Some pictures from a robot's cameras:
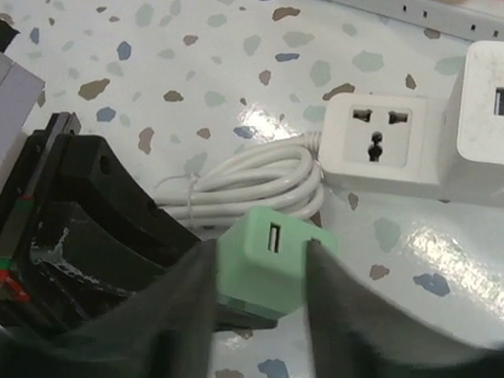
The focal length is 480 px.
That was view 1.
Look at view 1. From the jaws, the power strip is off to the right as seen in the photo.
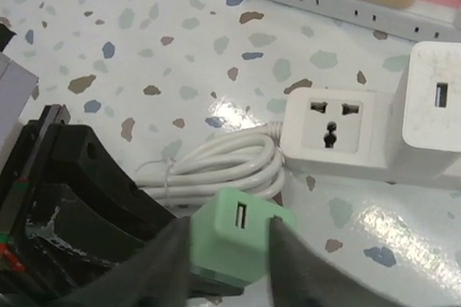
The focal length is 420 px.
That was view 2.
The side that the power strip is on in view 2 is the right.
